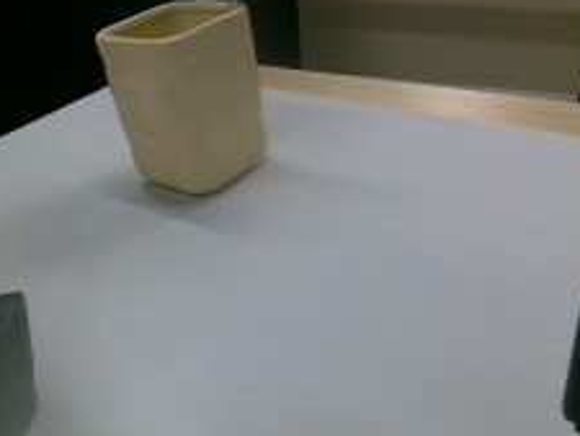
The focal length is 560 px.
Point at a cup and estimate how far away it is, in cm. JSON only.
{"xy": [176, 50], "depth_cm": 32.5}
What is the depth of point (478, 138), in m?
0.389
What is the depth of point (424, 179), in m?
0.358
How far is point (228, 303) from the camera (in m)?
0.295
